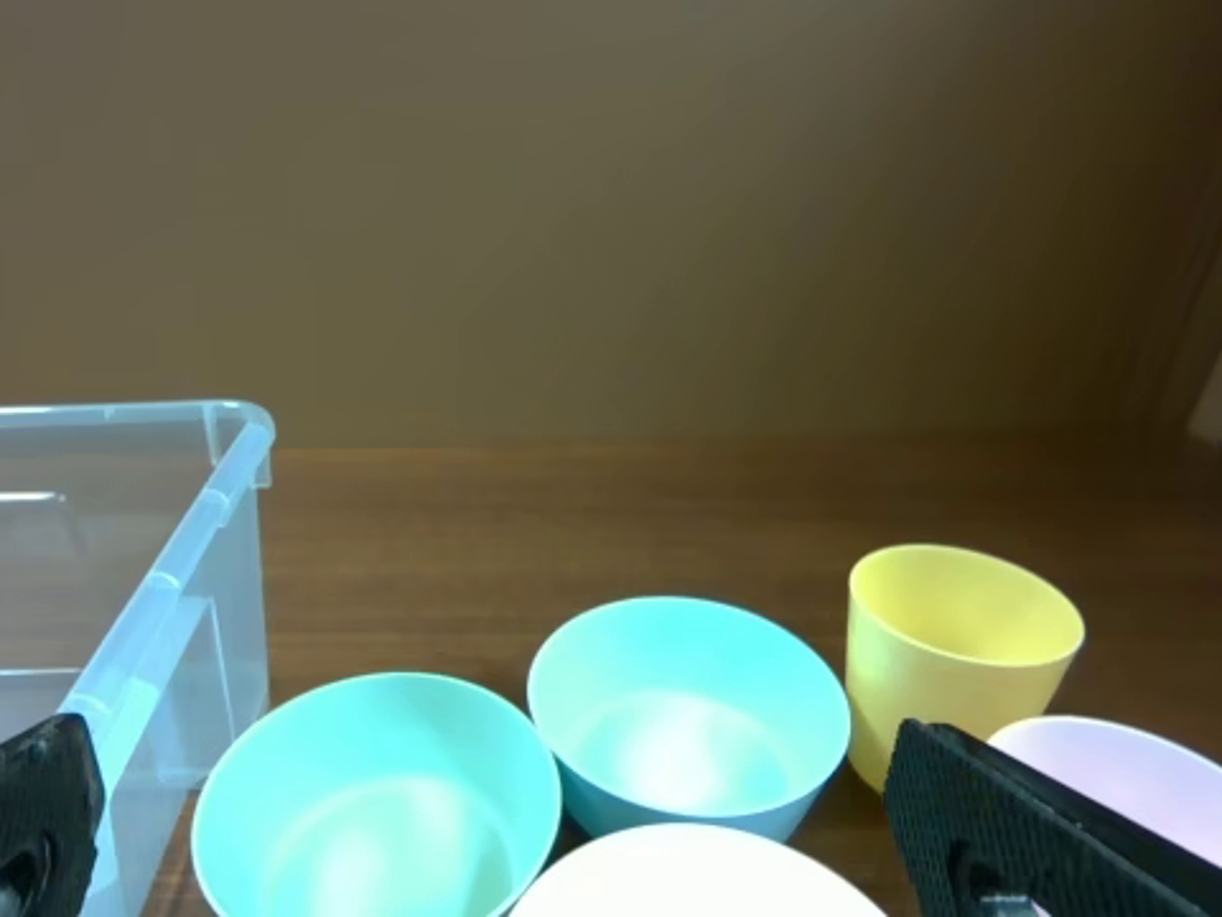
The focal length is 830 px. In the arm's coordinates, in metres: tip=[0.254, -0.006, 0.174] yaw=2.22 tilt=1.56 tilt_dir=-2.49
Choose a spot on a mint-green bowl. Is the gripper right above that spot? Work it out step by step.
Mint-green bowl: at (378, 813)
Where the gripper would land: below the image
Error right in the image ≈ -0.056 m
Error up in the image ≈ 0.157 m
Image right, in the arm's axes = (cos(yaw), sin(yaw)) = (cos(2.22), sin(2.22)) = (-0.605, 0.797)
Image up, in the arm's axes = (-sin(yaw), cos(yaw)) = (-0.797, -0.605)
Move = error right · image right + error up · image up = -0.056 · (-0.605, 0.797) + 0.157 · (-0.797, -0.605) = (-0.091, -0.140) m
Goal = tip + move = (0.254, -0.006) + (-0.091, -0.140) = (0.163, -0.146) m
Distance to move = √((-0.091)² + (-0.140)²) = 0.167 m
Lined up (within 0.02 m)? 0.167 ≥ 0.02, so no
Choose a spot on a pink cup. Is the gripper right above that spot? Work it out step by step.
Pink cup: at (1141, 775)
Where the gripper would land: below the image
Error right in the image ≈ 0.182 m
Error up in the image ≈ 0.107 m
Image right, in the arm's axes = (cos(yaw), sin(yaw)) = (cos(2.22), sin(2.22)) = (-0.605, 0.797)
Image up, in the arm's axes = (-sin(yaw), cos(yaw)) = (-0.797, -0.605)
Move = error right · image right + error up · image up = 0.182 · (-0.605, 0.797) + 0.107 · (-0.797, -0.605) = (-0.195, 0.080) m
Goal = tip + move = (0.254, -0.006) + (-0.195, 0.080) = (0.059, 0.074) m
Distance to move = √((-0.195)² + 0.080²) = 0.211 m
Lined up (within 0.02 m)? 0.211 ≥ 0.02, so no
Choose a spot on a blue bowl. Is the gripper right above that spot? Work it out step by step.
Blue bowl: at (688, 704)
Where the gripper would land: below the image
Error right in the image ≈ 0.074 m
Error up in the image ≈ 0.216 m
Image right, in the arm's axes = (cos(yaw), sin(yaw)) = (cos(2.22), sin(2.22)) = (-0.605, 0.797)
Image up, in the arm's axes = (-sin(yaw), cos(yaw)) = (-0.797, -0.605)
Move = error right · image right + error up · image up = 0.074 · (-0.605, 0.797) + 0.216 · (-0.797, -0.605) = (-0.217, -0.072) m
Goal = tip + move = (0.254, -0.006) + (-0.217, -0.072) = (0.037, -0.078) m
Distance to move = √((-0.217)² + (-0.072)²) = 0.229 m
Lined up (within 0.02 m)? 0.229 ≥ 0.02, so no
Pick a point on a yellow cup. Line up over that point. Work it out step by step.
Yellow cup: at (966, 627)
Where the gripper would land: below the image
Error right in the image ≈ 0.183 m
Error up in the image ≈ 0.206 m
Image right, in the arm's axes = (cos(yaw), sin(yaw)) = (cos(2.22), sin(2.22)) = (-0.605, 0.797)
Image up, in the arm's axes = (-sin(yaw), cos(yaw)) = (-0.797, -0.605)
Move = error right · image right + error up · image up = 0.183 · (-0.605, 0.797) + 0.206 · (-0.797, -0.605) = (-0.275, 0.021) m
Goal = tip + move = (0.254, -0.006) + (-0.275, 0.021) = (-0.021, 0.015) m
Distance to move = √((-0.275)² + 0.021²) = 0.276 m
Lined up to begin with (within 0.02 m)? 0.276 ≥ 0.02, so no
